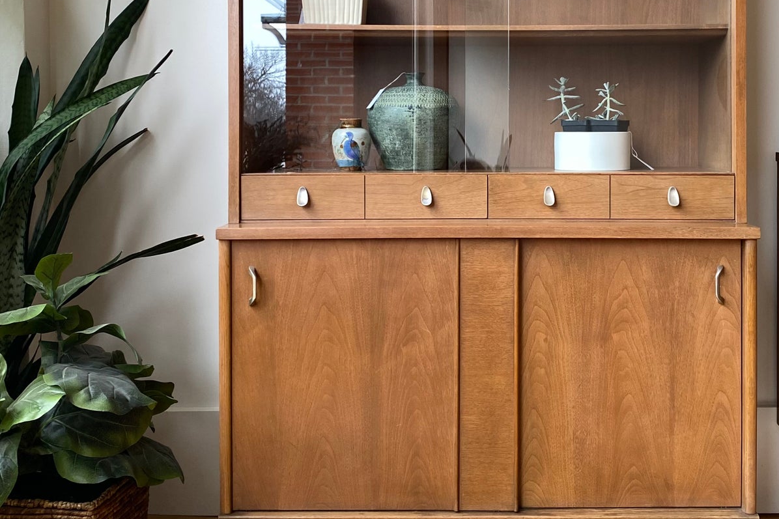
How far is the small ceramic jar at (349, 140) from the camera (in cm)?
185.4
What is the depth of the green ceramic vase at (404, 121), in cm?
186.7
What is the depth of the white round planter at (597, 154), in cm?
186.7
